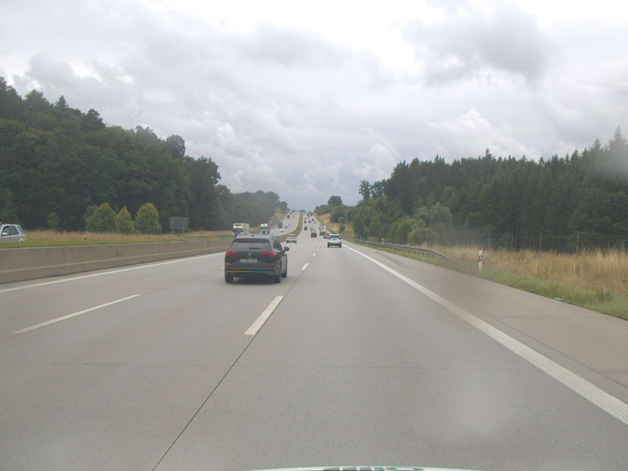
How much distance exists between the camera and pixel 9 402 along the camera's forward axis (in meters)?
5.90

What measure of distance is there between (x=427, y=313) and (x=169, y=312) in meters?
5.05

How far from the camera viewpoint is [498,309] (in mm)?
13212

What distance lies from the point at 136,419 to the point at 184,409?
41 cm

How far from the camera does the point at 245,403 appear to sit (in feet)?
19.0

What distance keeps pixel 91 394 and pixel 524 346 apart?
5.77 m

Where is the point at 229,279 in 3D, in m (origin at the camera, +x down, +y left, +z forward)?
(1.13, 2.25, 17.12)

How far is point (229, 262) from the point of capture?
16879 mm

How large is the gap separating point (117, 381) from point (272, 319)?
509 centimetres

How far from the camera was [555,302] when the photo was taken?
14553 millimetres

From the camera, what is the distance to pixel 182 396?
20.1 feet

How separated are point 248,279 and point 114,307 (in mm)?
4680

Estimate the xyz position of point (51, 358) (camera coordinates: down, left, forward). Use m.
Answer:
(1.42, 3.18, 7.82)

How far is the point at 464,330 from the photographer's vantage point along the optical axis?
405 inches

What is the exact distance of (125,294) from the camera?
16038mm

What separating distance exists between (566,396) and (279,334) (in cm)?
482

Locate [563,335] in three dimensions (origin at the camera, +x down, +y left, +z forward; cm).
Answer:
(149, -390, 978)

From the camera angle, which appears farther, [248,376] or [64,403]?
[248,376]

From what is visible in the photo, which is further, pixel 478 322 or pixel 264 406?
pixel 478 322

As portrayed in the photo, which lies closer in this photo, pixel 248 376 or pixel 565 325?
pixel 248 376

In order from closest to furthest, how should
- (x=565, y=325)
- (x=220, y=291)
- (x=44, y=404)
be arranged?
(x=44, y=404)
(x=565, y=325)
(x=220, y=291)

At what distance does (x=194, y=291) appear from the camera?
16.9 m

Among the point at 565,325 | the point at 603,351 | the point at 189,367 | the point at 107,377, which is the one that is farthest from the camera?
the point at 565,325
